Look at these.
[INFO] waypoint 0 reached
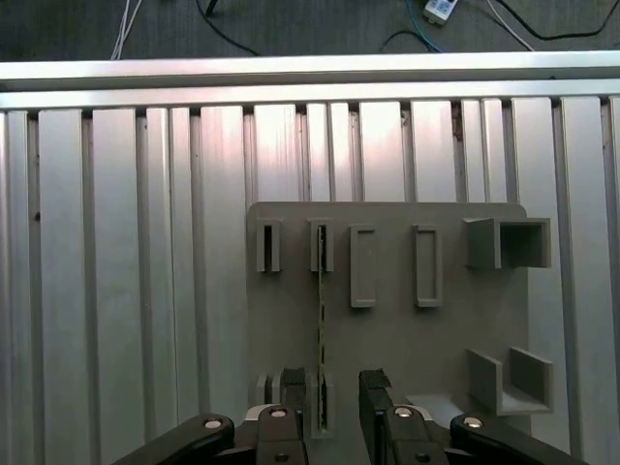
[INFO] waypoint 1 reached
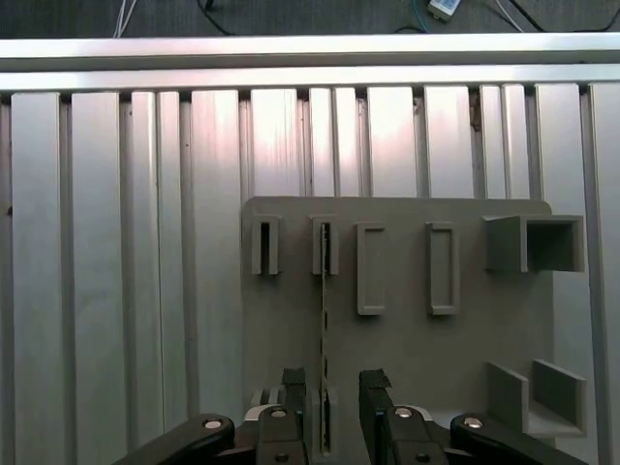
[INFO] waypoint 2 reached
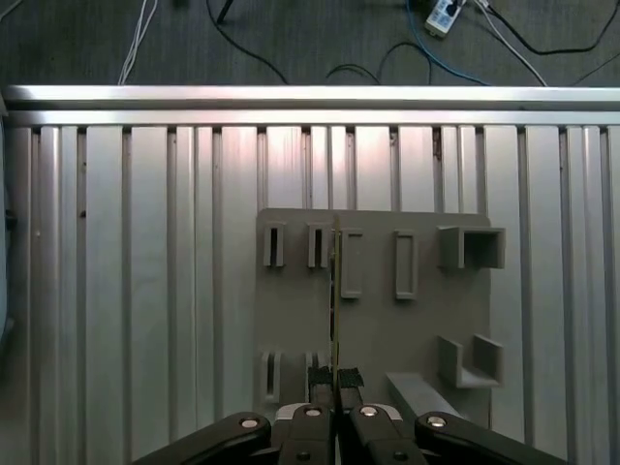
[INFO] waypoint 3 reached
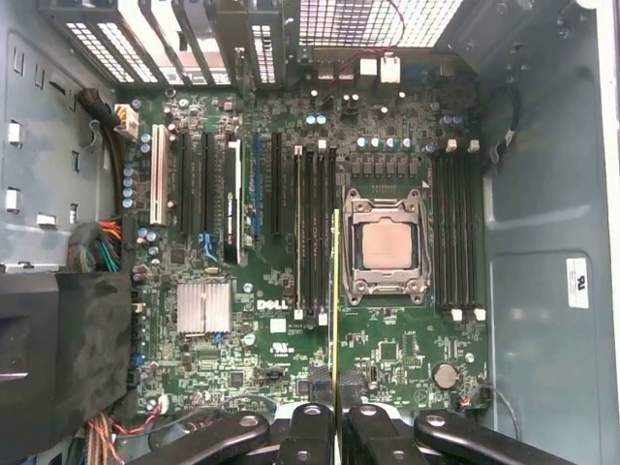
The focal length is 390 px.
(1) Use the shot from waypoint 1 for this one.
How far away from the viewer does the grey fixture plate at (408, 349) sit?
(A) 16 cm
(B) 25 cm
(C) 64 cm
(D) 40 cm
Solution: B
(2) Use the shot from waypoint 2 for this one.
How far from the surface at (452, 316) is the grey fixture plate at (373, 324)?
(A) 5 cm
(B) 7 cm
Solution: B
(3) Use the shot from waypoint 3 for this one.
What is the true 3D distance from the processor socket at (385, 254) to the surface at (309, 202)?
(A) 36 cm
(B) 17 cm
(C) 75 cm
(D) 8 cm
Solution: D
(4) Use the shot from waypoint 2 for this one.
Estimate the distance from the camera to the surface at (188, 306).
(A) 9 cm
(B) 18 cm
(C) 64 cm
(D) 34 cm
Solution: D
